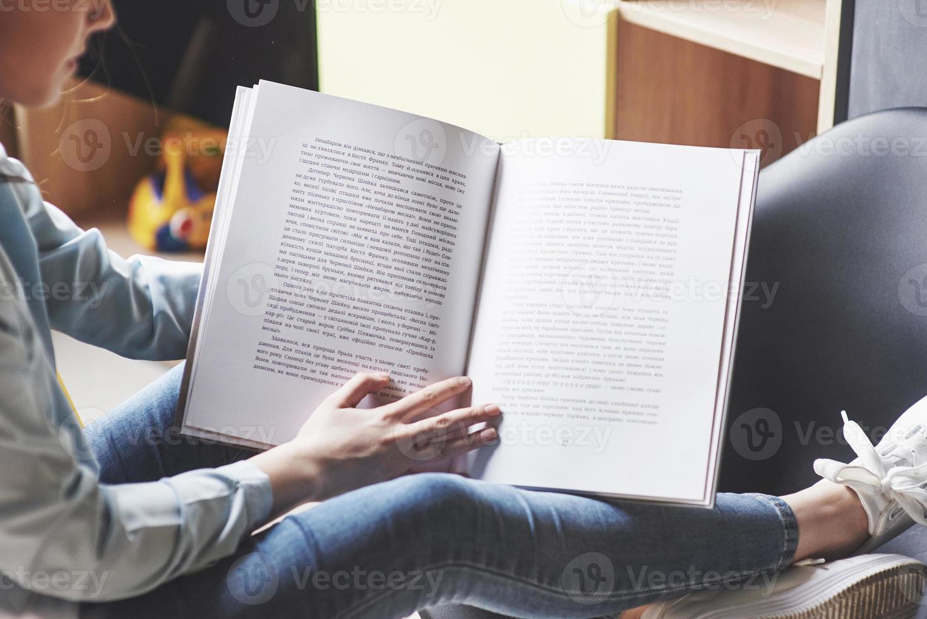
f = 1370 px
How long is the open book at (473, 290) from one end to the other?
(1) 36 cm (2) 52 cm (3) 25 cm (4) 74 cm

1

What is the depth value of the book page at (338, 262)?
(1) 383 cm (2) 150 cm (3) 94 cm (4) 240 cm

3

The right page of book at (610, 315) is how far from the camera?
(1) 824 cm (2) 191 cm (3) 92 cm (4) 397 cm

3

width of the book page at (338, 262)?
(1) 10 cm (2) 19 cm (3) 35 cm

2

